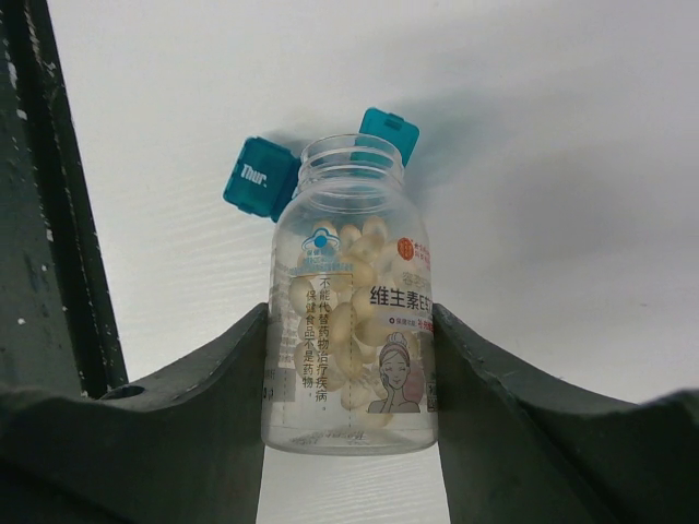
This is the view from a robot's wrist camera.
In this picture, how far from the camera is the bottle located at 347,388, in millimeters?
105 millimetres
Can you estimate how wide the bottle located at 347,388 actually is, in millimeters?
47 millimetres
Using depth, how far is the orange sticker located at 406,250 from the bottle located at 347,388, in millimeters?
42 millimetres
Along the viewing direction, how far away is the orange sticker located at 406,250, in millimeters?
122 millimetres
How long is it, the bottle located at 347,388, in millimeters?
93 millimetres
